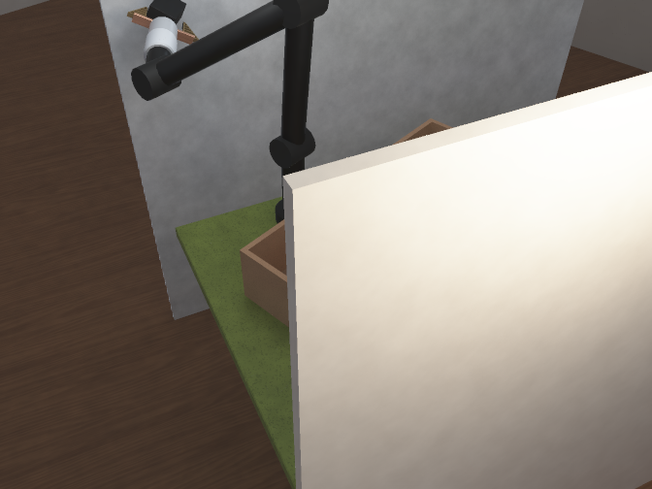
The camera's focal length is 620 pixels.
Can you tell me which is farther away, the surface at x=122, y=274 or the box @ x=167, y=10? The surface at x=122, y=274
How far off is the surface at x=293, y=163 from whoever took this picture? 1226 mm
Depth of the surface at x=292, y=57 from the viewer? 1080 mm
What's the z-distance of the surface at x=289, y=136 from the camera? 1200 mm
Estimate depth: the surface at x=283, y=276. 1078 mm
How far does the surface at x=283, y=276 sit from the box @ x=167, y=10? 638 mm
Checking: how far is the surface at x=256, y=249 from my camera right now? 1147 mm
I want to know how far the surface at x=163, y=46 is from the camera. 1181 mm
